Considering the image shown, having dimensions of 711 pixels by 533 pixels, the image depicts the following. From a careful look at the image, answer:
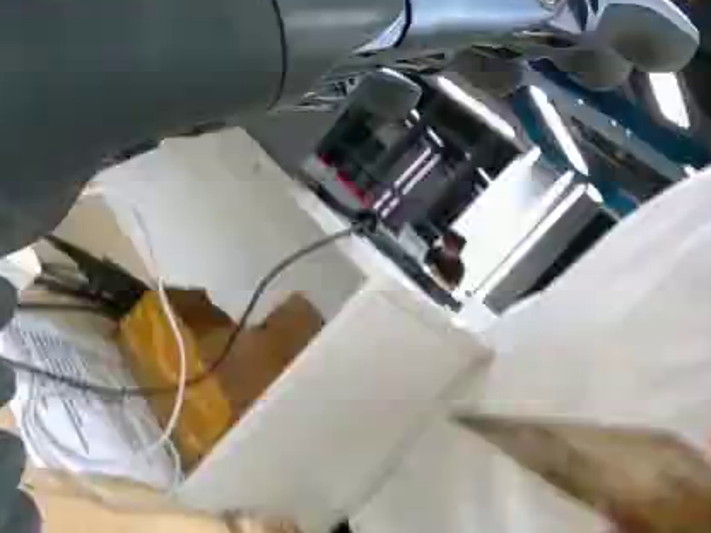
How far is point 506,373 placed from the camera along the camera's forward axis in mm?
704

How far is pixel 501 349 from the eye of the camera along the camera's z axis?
724 mm

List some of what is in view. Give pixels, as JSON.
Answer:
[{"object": "card", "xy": [657, 487]}]

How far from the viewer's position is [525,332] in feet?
2.365

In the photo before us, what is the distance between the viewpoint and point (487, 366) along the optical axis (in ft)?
2.352

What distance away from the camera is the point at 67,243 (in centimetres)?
84.1
